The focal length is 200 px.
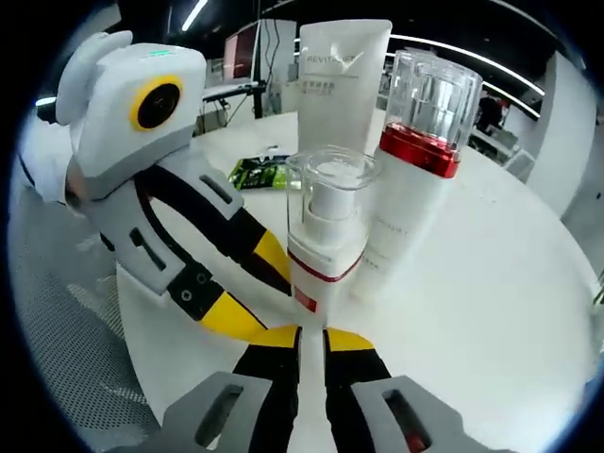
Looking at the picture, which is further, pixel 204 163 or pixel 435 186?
pixel 204 163

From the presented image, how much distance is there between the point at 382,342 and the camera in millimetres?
130

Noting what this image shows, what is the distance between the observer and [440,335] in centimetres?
13.0

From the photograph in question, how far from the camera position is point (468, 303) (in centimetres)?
15.0

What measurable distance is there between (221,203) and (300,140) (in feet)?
0.21

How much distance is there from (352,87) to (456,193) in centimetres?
33.0

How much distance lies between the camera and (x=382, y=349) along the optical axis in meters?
0.13

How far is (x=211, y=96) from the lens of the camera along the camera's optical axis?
440mm

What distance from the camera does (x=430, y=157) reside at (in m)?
0.07

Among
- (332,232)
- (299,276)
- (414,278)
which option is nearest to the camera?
(332,232)

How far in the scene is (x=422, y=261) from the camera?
0.19 m

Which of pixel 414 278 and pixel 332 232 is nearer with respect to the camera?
pixel 332 232

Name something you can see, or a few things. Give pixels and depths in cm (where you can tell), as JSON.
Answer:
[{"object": "white Revitalift tube", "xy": [340, 80], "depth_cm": 8.0}, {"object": "tall white bottle", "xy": [415, 189], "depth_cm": 7.6}, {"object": "green sachet", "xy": [260, 172], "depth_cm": 28.9}, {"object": "small pump bottle", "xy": [326, 237], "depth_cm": 7.0}, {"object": "white round table", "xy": [491, 311]}]

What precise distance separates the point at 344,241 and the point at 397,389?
5.7 centimetres

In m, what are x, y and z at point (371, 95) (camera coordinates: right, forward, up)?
(0.027, 0.076, 0.067)

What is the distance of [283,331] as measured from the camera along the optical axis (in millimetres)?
95

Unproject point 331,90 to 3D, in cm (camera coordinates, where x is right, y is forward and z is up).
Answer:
(0.9, 8.6, 7.8)

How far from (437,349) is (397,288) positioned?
6.8cm
